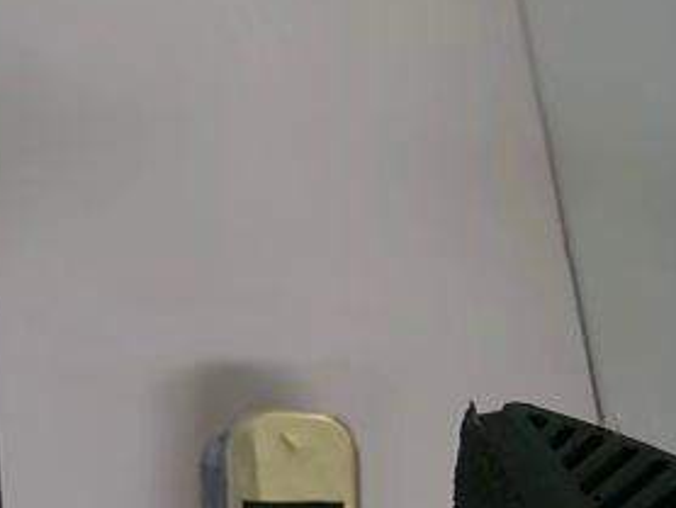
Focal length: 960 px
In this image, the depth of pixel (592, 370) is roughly 514 millimetres.
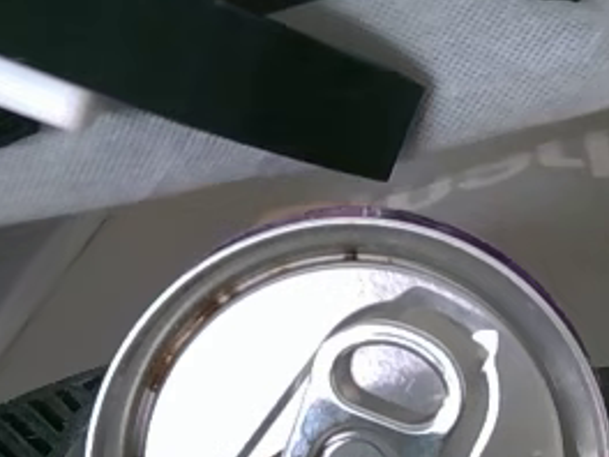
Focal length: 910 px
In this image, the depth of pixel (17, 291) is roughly 247 millimetres.
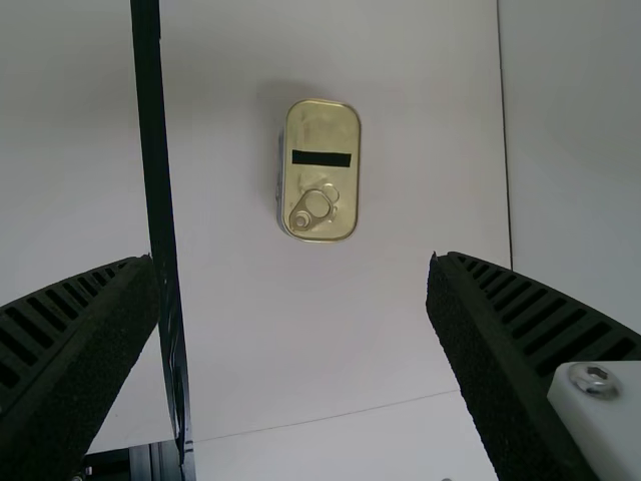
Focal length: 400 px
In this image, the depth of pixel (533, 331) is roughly 78 millimetres.
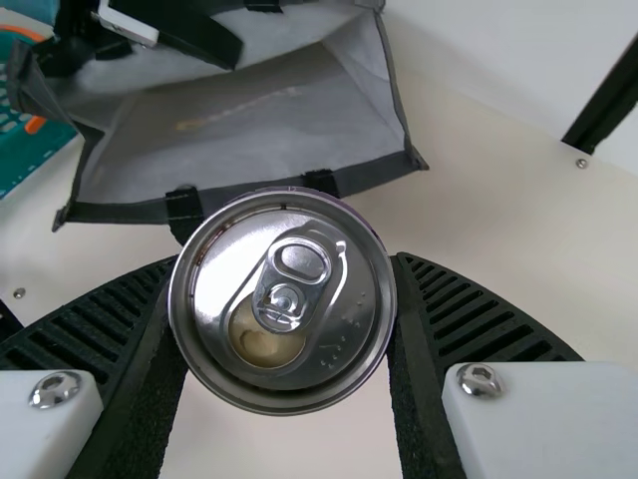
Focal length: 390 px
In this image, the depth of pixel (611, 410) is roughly 58 millimetres.
